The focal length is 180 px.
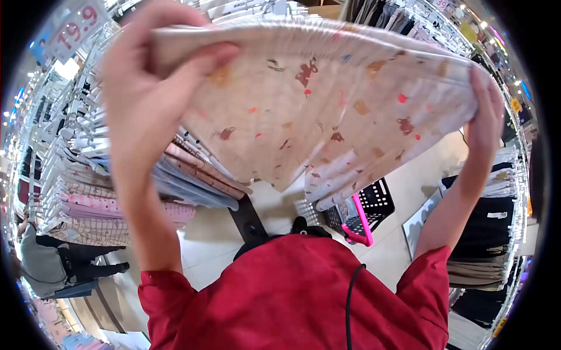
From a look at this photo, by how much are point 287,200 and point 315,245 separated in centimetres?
105.8

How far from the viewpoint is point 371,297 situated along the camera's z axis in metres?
0.211

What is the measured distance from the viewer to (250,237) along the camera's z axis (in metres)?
1.478

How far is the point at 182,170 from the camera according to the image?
413 mm

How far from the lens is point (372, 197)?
1202 millimetres

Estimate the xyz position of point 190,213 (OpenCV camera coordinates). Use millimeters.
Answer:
(-544, 238, 1126)

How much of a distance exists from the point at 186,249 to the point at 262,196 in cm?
84.3

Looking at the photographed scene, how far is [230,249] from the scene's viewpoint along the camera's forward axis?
142.3cm

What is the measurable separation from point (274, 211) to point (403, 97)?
1.384m

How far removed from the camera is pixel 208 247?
142.0 centimetres

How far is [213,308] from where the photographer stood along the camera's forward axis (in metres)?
0.218

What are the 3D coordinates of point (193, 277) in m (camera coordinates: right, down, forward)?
(-0.714, 0.910, 1.364)

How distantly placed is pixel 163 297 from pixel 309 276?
26.3cm

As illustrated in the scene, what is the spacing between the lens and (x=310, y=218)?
1472 mm

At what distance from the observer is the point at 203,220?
4.650ft

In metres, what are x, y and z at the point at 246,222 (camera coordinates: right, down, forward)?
(-0.204, 0.370, 1.479)
